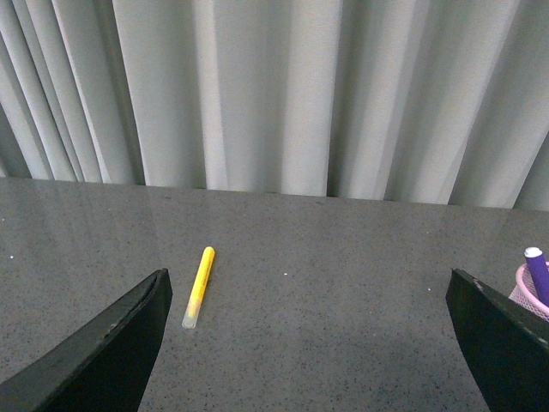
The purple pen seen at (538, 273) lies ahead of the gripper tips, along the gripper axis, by 0.183m.
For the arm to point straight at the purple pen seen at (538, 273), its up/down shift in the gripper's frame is 0.153m down.
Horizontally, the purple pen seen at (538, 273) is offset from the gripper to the right.
